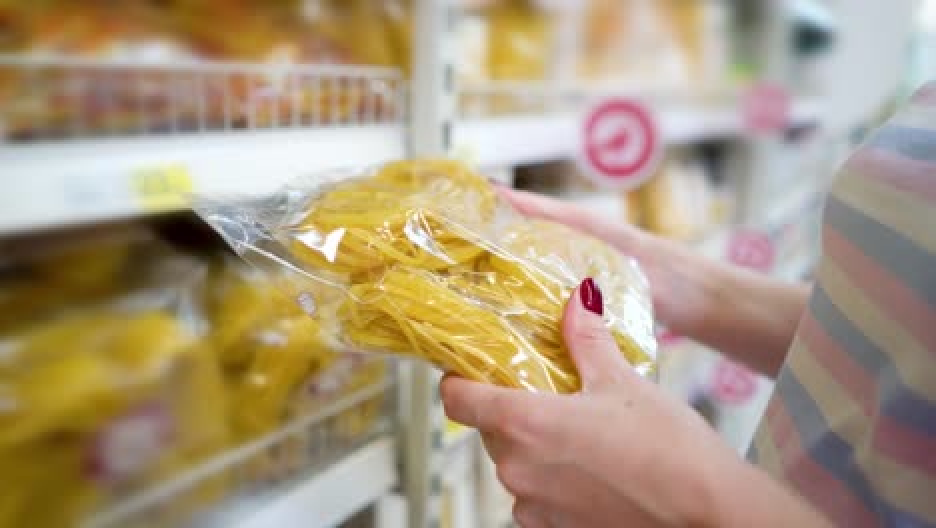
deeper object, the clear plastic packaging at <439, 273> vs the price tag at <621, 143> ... the price tag
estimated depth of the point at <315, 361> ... 0.947 metres
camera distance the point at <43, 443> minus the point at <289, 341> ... -0.133 metres
